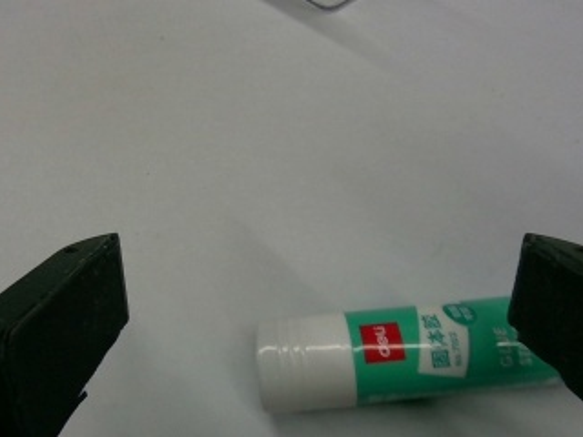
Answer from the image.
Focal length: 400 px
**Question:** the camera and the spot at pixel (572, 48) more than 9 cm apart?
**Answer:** yes

